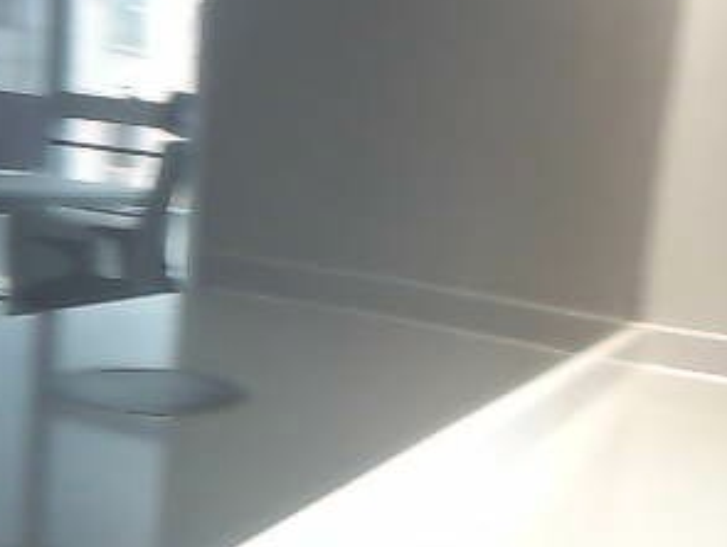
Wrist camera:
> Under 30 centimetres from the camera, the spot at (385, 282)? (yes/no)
No
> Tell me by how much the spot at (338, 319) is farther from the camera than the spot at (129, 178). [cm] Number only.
15.9
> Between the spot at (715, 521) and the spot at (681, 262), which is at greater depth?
spot at (681, 262)
